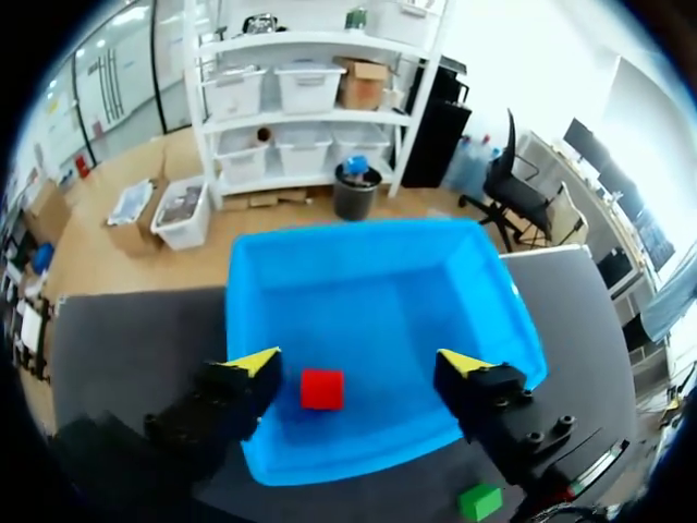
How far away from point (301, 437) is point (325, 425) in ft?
0.075

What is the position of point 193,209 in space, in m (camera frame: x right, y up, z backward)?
(-0.909, 0.313, -0.999)

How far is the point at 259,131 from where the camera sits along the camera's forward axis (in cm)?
88.6

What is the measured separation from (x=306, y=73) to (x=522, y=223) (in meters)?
1.860

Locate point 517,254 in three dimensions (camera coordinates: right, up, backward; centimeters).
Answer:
(26.5, 2.0, -31.6)

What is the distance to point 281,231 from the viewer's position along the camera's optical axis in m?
0.166

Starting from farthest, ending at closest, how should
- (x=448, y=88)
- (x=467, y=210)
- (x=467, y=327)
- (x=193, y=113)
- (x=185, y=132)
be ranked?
(x=185, y=132) → (x=467, y=210) → (x=448, y=88) → (x=193, y=113) → (x=467, y=327)

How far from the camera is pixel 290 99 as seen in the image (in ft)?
2.539

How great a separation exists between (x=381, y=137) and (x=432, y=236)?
1.247 m

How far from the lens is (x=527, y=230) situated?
1501 mm

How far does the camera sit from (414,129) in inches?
41.78

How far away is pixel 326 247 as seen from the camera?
18.4 centimetres

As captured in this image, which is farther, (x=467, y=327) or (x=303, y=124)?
(x=303, y=124)

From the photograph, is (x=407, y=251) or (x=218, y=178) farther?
(x=218, y=178)

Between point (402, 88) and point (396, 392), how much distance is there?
1.616 metres

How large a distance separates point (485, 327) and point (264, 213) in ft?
4.275

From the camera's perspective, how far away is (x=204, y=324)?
0.183 metres

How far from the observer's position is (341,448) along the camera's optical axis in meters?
0.137

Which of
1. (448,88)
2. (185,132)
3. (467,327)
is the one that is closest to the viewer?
(467,327)

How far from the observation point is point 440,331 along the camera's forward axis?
218 millimetres

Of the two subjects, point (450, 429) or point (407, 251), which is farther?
point (407, 251)

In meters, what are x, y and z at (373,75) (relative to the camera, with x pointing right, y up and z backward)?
(0.065, 0.859, -0.769)

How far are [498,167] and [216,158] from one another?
159.1 centimetres
